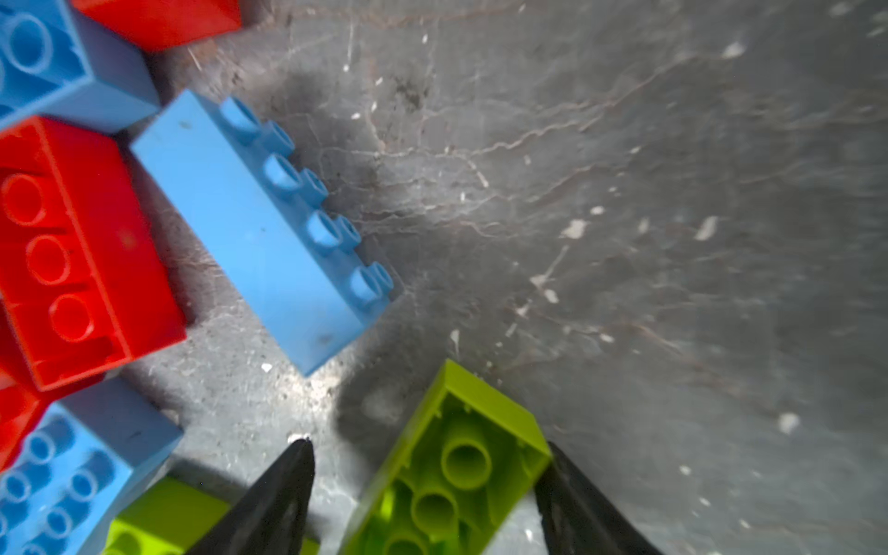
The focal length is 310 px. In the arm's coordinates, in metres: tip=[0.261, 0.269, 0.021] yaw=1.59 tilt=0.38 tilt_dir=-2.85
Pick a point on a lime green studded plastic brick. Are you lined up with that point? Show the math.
Lime green studded plastic brick: pixel (162, 525)
Going straight down, the gripper lands at: (421, 455)
Error right in the image ≈ -0.084 m
Error up in the image ≈ -0.025 m
Image right, in the arm's axes = (cos(yaw), sin(yaw)) = (cos(1.59), sin(1.59)) = (-0.019, 1.000)
Image up, in the arm's axes = (-sin(yaw), cos(yaw)) = (-1.000, -0.019)
Move = error right · image right + error up · image up = -0.084 · (-0.019, 1.000) + (-0.025) · (-1.000, -0.019) = (0.027, -0.084) m
New position = tip + move = (0.261, 0.269) + (0.027, -0.084) = (0.288, 0.185) m
Length of the move = √(0.027² + (-0.084)²) = 0.088 m
Lined up (within 0.02 m)? 0.088 ≥ 0.02, so no
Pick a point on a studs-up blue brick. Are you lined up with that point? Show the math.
Studs-up blue brick: pixel (211, 155)
Going straight down, the gripper lands at: (421, 455)
Error right in the image ≈ -0.045 m
Error up in the image ≈ 0.078 m
Image right, in the arm's axes = (cos(yaw), sin(yaw)) = (cos(1.59), sin(1.59)) = (-0.019, 1.000)
Image up, in the arm's axes = (-sin(yaw), cos(yaw)) = (-1.000, -0.019)
Move = error right · image right + error up · image up = -0.045 · (-0.019, 1.000) + 0.078 · (-1.000, -0.019) = (-0.077, -0.046) m
New position = tip + move = (0.261, 0.269) + (-0.077, -0.046) = (0.184, 0.223) m
Length of the move = √((-0.077)² + (-0.046)²) = 0.090 m
Lined up (within 0.02 m)? 0.090 ≥ 0.02, so no
